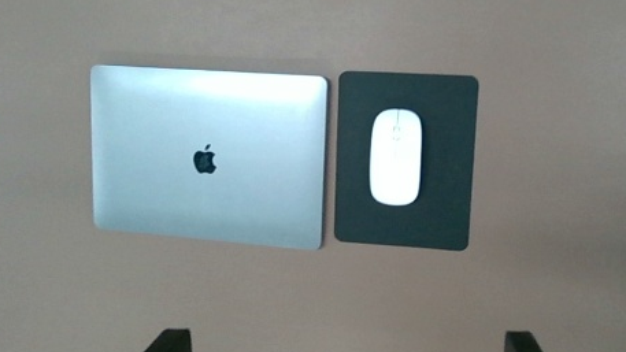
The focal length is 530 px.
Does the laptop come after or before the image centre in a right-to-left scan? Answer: after
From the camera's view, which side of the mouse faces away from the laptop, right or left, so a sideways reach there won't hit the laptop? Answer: right
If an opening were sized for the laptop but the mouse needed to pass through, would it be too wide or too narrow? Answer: too wide
